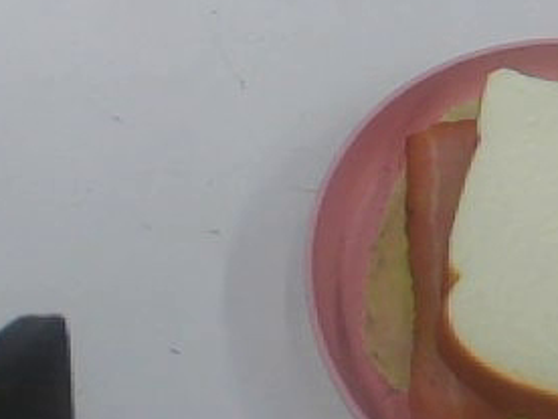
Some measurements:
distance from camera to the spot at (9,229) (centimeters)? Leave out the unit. 44.5
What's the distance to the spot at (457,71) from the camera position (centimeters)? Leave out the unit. 42.1
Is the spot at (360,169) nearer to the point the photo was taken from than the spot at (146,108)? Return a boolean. true
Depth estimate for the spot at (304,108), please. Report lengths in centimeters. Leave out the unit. 46.2
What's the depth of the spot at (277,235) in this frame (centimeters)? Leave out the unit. 42.4
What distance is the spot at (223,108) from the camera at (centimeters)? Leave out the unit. 46.8
